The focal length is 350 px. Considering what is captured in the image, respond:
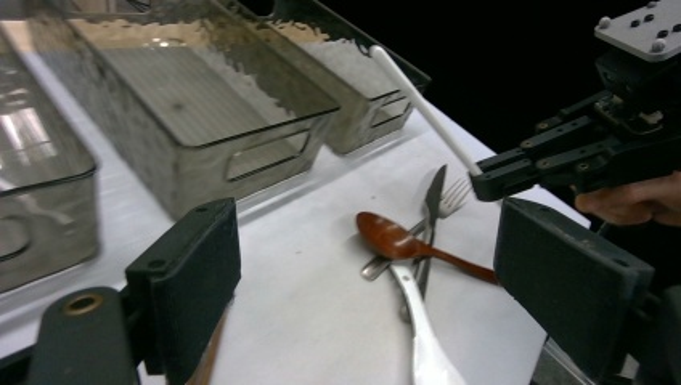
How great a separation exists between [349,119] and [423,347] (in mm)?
223

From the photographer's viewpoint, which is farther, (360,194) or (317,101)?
(360,194)

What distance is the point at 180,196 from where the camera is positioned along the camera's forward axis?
0.778 feet

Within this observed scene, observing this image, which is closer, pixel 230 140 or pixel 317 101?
pixel 230 140

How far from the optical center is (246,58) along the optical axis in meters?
0.368

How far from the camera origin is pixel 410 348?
258 mm

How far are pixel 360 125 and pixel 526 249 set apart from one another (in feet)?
0.968

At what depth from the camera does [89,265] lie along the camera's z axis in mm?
215

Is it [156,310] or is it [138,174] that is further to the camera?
[138,174]

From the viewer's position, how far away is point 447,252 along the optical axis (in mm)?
346

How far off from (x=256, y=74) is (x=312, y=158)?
11.3 cm

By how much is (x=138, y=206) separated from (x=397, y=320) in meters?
0.214

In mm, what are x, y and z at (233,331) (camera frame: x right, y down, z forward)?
(-68, 88, 221)

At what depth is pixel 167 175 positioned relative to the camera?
233mm

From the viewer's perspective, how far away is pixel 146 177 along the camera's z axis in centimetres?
26.0

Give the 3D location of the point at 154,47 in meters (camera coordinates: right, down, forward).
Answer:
(-0.216, -0.170, 0.403)

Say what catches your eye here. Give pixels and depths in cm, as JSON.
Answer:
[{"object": "metal fork", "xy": [450, 196], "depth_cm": 41.2}]

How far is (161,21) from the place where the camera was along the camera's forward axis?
1.317ft
